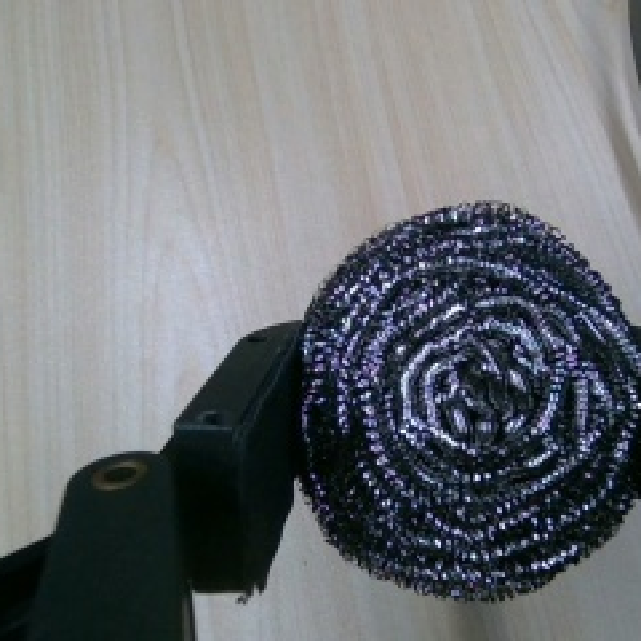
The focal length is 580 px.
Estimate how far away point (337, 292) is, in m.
0.078
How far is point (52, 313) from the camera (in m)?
0.185
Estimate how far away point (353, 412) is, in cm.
7.4
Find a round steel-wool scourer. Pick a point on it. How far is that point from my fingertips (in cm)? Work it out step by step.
Where the fingertips would meet: at (448, 354), depth ≈ 11.2 cm
Round steel-wool scourer: at (479, 428), depth ≈ 7.1 cm
Ahead = object depth - fingertip depth = 7.1 - 11.2 = -4.1 cm
Right of the fingertips ≈ 0.1 cm
Down from the fingertips ≈ 0.7 cm
Total distance = √(ahead² + right² + down²) = √((-4.1)² + 0.1² + 0.7²) = 4.2 cm
